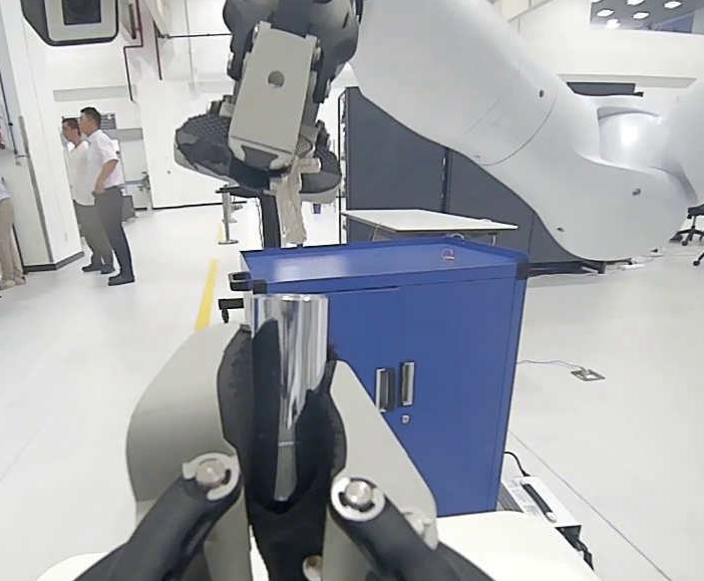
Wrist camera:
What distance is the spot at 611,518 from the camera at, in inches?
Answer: The depth is 57.5 in.
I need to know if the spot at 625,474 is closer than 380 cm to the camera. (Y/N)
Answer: Y
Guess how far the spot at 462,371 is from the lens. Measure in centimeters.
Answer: Close to 116.6 cm.
